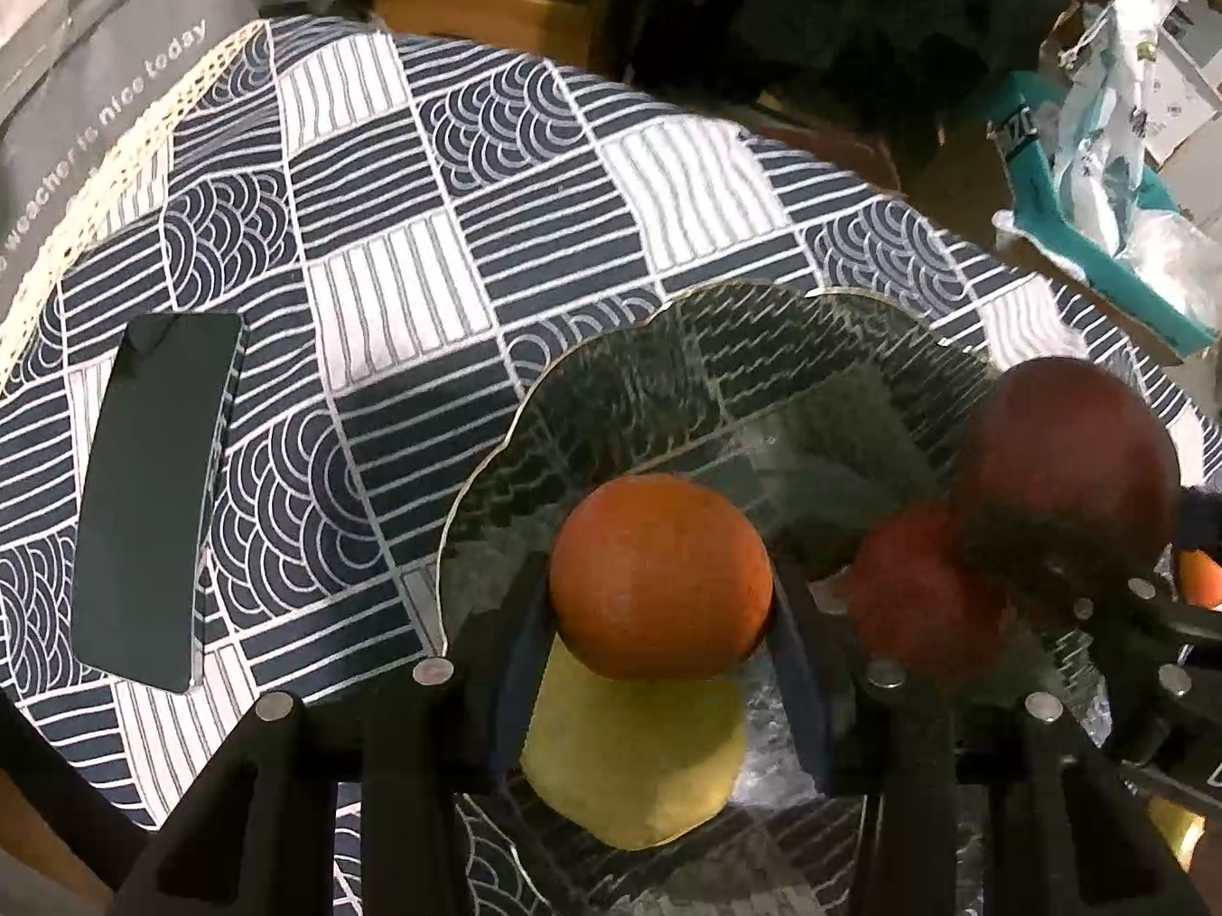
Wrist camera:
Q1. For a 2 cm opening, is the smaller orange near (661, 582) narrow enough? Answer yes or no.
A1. no

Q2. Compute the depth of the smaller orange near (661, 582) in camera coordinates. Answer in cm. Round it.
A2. Approximately 10 cm.

